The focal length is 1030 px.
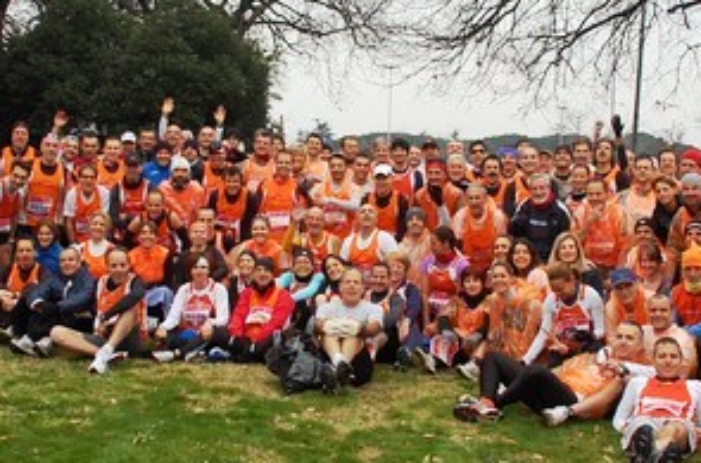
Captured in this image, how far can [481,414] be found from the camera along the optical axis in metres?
7.52

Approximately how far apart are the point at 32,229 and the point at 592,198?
217 inches

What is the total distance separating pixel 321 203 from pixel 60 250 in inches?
101

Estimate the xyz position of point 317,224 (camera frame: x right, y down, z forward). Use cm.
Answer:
(-32, -7, 975)

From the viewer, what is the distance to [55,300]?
9385mm

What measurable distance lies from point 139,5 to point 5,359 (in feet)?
82.7

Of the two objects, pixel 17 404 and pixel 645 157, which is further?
pixel 645 157

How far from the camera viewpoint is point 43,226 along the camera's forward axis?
9.70 metres

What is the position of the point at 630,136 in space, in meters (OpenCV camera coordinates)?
(7.93, -2.70, 29.26)

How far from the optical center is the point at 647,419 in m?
6.65

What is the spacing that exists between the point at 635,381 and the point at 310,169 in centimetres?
515

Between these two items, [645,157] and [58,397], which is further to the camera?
[645,157]

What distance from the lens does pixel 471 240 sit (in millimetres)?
9451

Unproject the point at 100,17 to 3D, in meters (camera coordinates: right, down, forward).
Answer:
(-6.60, -5.65, 26.93)

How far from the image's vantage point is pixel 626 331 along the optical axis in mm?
7423

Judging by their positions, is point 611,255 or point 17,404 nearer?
point 17,404

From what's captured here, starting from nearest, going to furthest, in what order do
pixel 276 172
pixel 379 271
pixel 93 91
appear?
pixel 379 271 < pixel 276 172 < pixel 93 91

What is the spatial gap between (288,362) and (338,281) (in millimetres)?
885

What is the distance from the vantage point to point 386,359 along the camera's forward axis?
363 inches

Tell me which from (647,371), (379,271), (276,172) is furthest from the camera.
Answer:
(276,172)

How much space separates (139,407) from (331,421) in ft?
4.64

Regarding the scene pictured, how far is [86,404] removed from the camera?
7.68 m

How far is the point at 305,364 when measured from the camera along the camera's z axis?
326 inches
